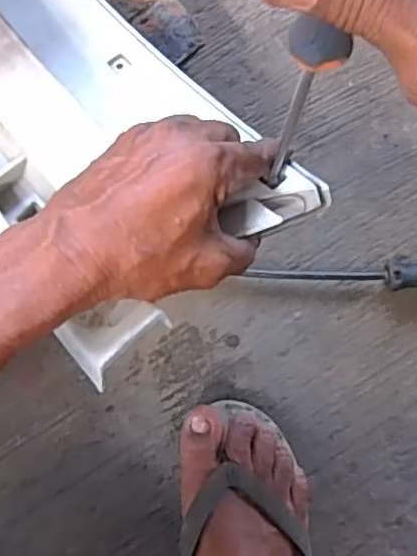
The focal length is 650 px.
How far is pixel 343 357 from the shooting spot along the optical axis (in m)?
0.559

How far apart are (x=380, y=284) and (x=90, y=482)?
0.945 ft

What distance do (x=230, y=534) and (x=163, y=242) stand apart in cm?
28.3

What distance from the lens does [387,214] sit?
546 millimetres

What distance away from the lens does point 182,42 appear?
18.46 inches

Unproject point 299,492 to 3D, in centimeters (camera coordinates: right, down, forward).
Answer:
(7.1, 16.4, 53.6)

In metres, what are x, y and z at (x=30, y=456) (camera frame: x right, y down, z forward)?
(-0.143, 0.140, 0.550)

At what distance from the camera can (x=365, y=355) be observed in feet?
1.834

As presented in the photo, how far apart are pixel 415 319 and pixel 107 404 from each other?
26.5cm

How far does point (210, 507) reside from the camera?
508 mm

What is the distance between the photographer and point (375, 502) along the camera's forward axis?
0.570 m

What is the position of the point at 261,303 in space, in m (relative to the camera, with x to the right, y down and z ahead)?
(0.044, 0.019, 0.548)

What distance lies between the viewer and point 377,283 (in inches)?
21.68

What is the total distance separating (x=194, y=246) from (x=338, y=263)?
0.250 metres

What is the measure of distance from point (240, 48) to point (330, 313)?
233 mm

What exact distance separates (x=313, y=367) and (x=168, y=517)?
0.168m

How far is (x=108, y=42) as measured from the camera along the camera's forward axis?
17.07 inches

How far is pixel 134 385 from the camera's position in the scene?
0.550 meters
